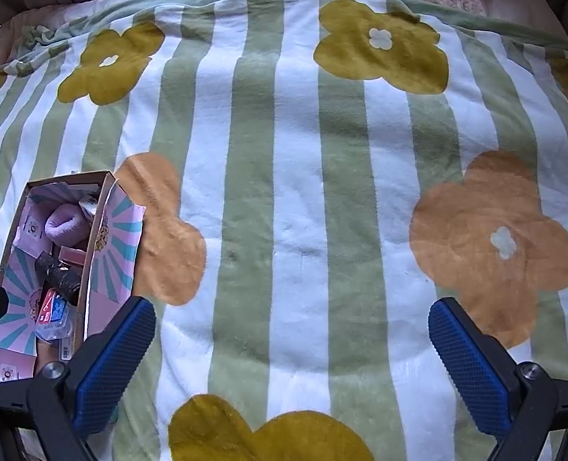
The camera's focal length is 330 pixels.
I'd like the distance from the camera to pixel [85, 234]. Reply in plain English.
The z-distance from the camera to pixel [85, 234] is 41.8 cm.

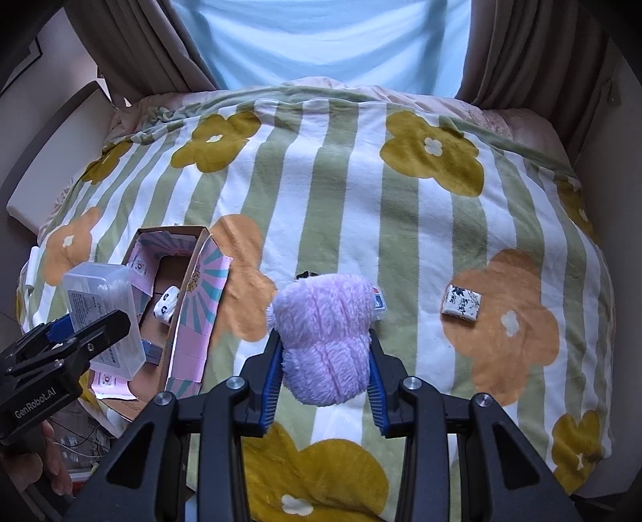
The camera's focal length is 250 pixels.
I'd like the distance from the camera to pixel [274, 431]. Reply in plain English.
The z-distance from the camera to pixel [274, 431] is 29.1 cm.

